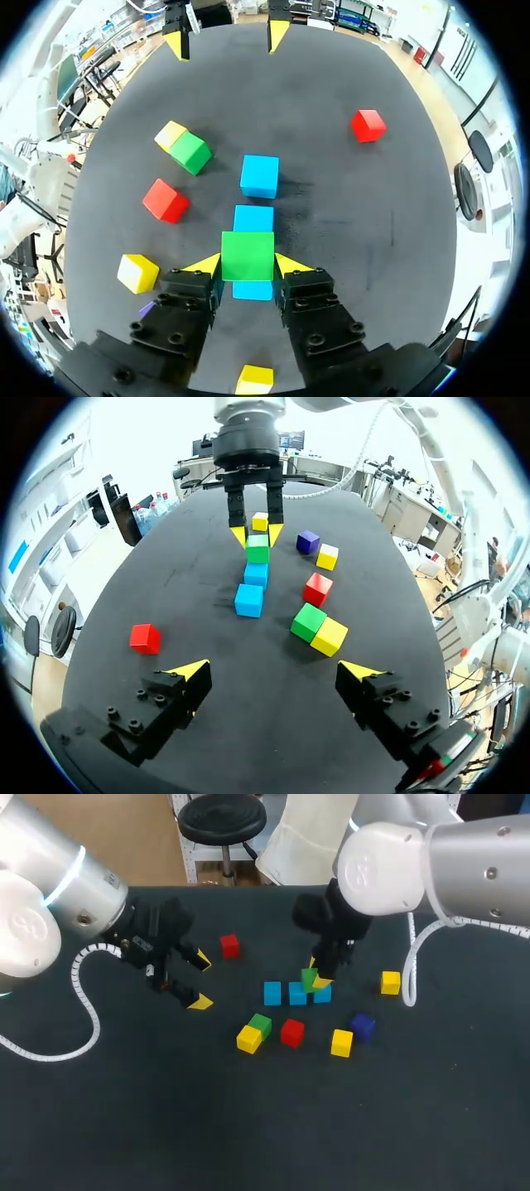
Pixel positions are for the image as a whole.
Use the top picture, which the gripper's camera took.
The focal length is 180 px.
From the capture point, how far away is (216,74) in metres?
0.238

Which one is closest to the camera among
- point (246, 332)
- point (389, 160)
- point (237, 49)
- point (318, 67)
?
point (246, 332)

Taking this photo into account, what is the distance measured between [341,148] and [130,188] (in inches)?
10.32

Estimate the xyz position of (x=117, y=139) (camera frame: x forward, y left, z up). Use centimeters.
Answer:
(21.5, 22.5, 8.6)

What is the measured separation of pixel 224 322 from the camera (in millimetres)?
133

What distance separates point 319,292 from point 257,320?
0.336 ft

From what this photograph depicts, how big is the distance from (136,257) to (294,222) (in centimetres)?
16.4

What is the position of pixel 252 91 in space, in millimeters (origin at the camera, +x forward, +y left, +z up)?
(216, 1, 141)

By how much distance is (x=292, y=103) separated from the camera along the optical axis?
8.03 inches

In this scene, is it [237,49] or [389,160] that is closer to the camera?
[389,160]

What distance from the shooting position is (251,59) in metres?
0.246

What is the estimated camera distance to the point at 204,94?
0.729ft

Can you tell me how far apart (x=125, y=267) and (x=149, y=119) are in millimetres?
211

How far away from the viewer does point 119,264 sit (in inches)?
6.09

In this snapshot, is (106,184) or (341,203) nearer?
(341,203)

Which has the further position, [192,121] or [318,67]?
[318,67]

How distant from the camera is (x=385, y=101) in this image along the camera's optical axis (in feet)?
0.662

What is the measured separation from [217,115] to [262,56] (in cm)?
16.7

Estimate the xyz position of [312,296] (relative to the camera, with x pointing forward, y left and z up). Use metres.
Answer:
(0.067, -0.027, -0.048)

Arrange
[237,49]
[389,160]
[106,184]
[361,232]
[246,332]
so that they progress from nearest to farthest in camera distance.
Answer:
1. [246,332]
2. [361,232]
3. [389,160]
4. [106,184]
5. [237,49]

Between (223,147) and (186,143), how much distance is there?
45 millimetres

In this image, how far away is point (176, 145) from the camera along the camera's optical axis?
0.161 metres

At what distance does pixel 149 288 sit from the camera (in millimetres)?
137
